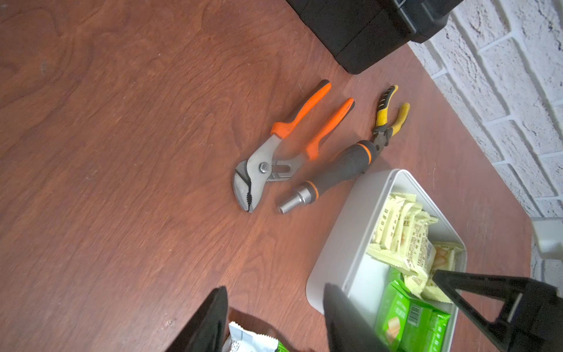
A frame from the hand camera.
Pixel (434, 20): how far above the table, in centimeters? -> Roughly 11.5 centimeters.
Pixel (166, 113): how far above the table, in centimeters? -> Roughly 0.0 centimeters.
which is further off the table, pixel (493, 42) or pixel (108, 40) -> Pixel (493, 42).
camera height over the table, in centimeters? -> Roughly 20.4 centimeters.
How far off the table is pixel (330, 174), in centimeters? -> Roughly 2.6 centimeters.
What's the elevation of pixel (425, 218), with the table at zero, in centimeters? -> Roughly 4.7 centimeters.
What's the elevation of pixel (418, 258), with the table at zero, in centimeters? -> Roughly 4.3 centimeters.
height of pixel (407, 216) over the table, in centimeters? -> Roughly 4.3 centimeters.
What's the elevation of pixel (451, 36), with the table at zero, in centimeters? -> Roughly 4.7 centimeters.
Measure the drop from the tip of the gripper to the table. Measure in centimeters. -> Roughly 11.4 centimeters.
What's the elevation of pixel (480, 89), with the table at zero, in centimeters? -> Roughly 4.4 centimeters.
